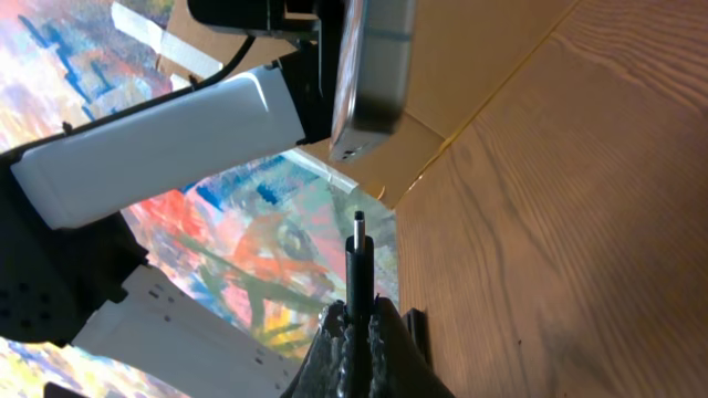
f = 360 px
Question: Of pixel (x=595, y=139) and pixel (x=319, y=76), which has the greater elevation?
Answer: Pixel (x=319, y=76).

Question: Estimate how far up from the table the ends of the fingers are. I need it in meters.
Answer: Approximately 0.262 m.

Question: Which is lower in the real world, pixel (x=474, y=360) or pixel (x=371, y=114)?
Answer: Pixel (x=474, y=360).

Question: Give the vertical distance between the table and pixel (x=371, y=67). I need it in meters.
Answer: Approximately 0.296 m.

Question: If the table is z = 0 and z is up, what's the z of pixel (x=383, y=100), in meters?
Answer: Approximately 0.292 m.

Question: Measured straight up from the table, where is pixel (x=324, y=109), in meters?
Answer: Approximately 0.288 m.

